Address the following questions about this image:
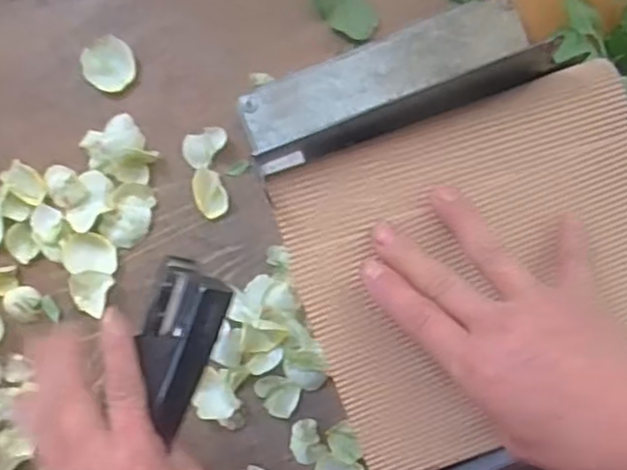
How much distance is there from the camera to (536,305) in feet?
1.059

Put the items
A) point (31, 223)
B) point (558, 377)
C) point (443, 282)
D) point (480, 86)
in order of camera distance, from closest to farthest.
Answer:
point (558, 377)
point (443, 282)
point (480, 86)
point (31, 223)

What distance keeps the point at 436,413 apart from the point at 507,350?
8.5cm

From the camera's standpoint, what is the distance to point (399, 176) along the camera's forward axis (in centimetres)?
40.0

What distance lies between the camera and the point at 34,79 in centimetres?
56.0

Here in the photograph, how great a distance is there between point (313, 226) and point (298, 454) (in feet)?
0.734

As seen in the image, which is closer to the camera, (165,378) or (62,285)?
(165,378)

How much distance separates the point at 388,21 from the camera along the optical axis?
0.549 meters

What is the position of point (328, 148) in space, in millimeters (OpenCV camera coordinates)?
(10, -45, 401)

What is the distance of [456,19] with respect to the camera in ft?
1.748

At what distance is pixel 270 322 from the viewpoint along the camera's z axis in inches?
20.98

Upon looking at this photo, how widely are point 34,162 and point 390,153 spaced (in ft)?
0.959

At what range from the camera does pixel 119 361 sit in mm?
397

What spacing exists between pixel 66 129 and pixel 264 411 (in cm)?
25.7

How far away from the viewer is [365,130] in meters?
0.397

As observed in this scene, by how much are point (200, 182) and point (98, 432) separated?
0.225 meters

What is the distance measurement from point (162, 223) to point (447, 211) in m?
0.252

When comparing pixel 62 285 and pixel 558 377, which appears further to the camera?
pixel 62 285

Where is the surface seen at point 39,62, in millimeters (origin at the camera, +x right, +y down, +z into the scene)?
(-196, -120, 561)

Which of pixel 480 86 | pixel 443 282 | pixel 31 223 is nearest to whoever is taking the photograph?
pixel 443 282

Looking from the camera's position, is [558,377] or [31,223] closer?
[558,377]

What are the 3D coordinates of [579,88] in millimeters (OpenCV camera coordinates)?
(154, -82, 408)

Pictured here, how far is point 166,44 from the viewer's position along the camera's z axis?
569mm
